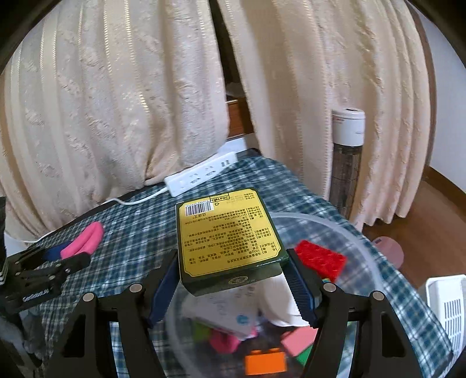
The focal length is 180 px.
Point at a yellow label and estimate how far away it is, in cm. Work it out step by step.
Pixel: (227, 231)
Edge pixels: (181, 241), (269, 221)
Apparent size = √((269 − 181)² + (241 − 221)²) = 90 px
Actual size ≈ 5.8 cm
Distance from the camera = focal length × actual size / apparent size = 180 × 5.8 / 90 = 11.6 cm
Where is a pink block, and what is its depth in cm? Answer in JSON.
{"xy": [301, 338], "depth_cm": 10.8}
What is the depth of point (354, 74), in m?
0.413
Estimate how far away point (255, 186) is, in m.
0.356
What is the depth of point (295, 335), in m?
0.112
